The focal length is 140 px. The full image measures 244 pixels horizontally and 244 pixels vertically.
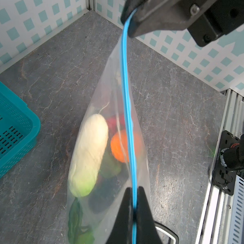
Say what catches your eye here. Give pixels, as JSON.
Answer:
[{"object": "blue zipper", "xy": [126, 84]}]

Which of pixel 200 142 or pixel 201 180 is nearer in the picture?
pixel 201 180

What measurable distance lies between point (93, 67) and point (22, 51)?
0.813ft

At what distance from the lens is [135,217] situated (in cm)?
7.2

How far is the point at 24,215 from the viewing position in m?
0.327

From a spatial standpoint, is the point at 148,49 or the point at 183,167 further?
the point at 148,49

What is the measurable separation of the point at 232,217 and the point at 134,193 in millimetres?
492

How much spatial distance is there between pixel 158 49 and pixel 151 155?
47.2 cm

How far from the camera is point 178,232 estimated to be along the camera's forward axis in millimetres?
351

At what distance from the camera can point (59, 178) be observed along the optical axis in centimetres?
36.1

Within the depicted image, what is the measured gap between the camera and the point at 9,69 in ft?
1.464

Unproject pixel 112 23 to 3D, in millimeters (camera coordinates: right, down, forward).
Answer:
(-41, -412, 602)

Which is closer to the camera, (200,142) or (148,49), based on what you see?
(200,142)

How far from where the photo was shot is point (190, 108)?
501 millimetres

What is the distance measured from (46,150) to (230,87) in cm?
73.9

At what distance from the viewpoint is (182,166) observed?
1.363ft

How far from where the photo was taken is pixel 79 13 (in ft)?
2.014

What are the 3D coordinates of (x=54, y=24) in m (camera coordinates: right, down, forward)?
(-0.264, -0.359, 0.553)
